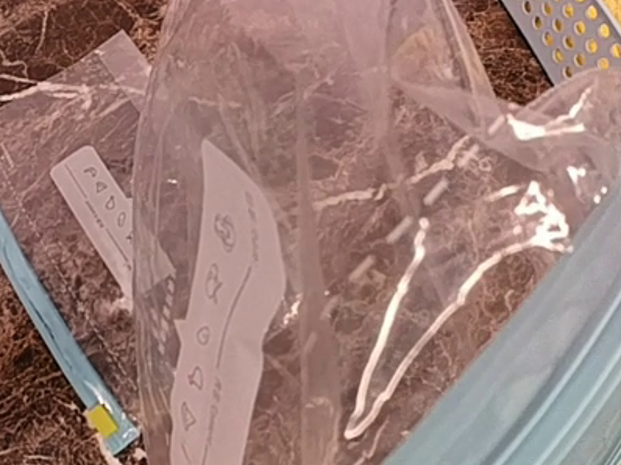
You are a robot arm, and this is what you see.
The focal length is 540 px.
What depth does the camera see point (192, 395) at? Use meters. ~0.240 meters
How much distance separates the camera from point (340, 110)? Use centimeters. ~31.0 centimeters
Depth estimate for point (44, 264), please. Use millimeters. ~249 millimeters
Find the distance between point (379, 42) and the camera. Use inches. ~13.1 inches
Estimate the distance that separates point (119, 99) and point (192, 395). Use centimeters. ~17.0 centimeters
